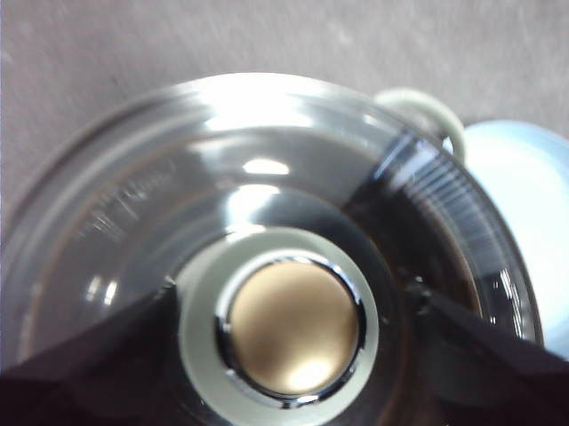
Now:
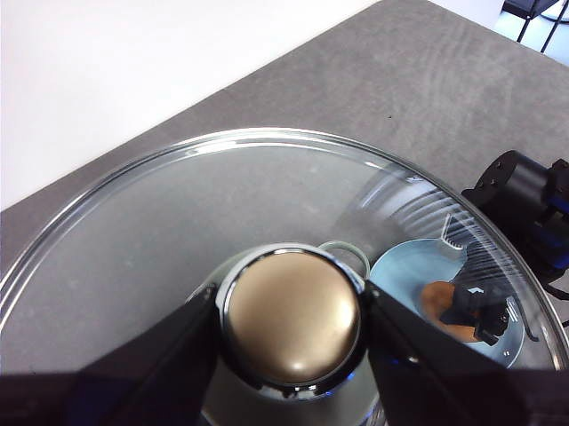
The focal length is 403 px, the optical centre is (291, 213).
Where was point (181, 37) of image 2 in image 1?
out of view
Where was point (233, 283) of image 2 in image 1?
moved
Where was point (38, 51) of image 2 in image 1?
out of view
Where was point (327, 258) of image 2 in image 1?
moved
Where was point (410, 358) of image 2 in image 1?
on the gripper
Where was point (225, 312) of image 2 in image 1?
moved
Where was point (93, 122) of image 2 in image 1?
out of view
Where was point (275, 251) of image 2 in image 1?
moved
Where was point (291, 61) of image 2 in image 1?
out of view
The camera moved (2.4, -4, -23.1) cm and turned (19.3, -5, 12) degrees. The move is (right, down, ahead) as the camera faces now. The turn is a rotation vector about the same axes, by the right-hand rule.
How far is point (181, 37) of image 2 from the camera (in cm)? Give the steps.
Match in image 1: out of view, so can't triangulate
Depth ≈ 69.8 cm
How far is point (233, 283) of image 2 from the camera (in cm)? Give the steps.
Match in image 1: it moved, so can't triangulate
Depth ≈ 11.3 cm
